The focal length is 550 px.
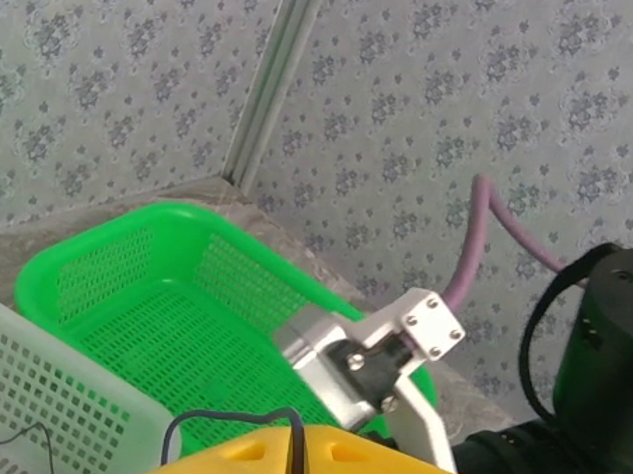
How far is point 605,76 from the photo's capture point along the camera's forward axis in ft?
2.09

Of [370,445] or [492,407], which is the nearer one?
[370,445]

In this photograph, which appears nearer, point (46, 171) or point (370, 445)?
point (370, 445)

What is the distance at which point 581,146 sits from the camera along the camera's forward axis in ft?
2.19

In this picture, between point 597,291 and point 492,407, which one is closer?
point 597,291

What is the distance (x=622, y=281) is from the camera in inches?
7.31

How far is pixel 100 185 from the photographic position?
2.445 feet

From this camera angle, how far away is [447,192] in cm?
77.7

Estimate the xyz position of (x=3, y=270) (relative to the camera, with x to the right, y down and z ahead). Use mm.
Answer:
(-347, 37, 588)

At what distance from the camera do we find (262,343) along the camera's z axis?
2.110 ft

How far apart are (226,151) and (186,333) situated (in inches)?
16.18

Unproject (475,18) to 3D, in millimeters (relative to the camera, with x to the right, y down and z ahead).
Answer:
(198, -273, 700)

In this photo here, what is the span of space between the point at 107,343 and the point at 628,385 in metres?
0.50

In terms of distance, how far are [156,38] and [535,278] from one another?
575 mm

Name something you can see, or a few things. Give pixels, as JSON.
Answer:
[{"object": "dark cable", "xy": [235, 414]}]

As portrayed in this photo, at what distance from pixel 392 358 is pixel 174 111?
666 mm

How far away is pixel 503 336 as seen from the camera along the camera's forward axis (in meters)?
0.78

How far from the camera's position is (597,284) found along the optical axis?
18.4 cm
